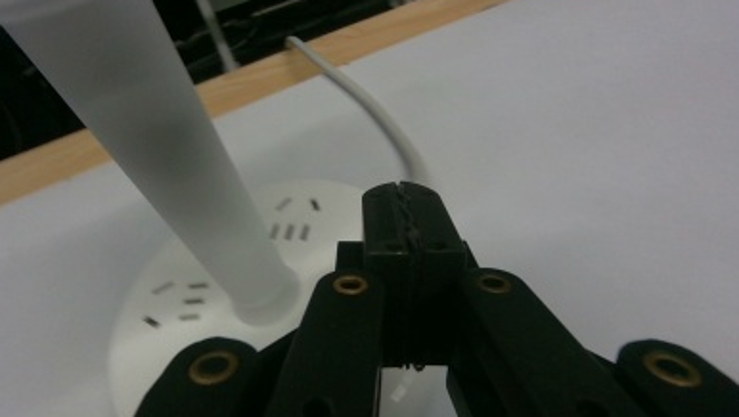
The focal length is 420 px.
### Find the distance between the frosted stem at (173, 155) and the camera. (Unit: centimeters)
8.9 centimetres.

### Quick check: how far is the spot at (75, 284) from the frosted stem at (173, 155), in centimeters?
16.2 centimetres.

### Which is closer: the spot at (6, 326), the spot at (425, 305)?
The spot at (425, 305).

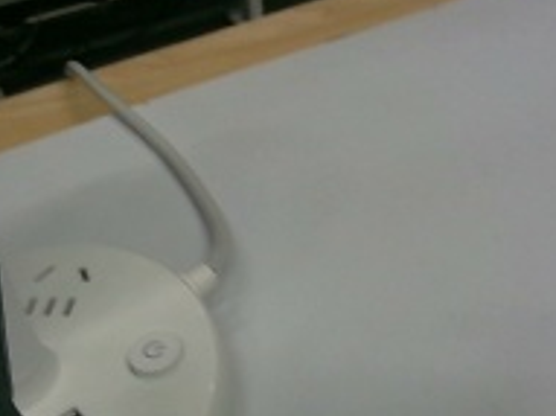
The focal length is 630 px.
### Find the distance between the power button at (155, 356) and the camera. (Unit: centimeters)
17.7 centimetres.

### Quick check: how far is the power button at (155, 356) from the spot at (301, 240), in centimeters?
9.5 centimetres.

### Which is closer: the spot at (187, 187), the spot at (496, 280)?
The spot at (496, 280).

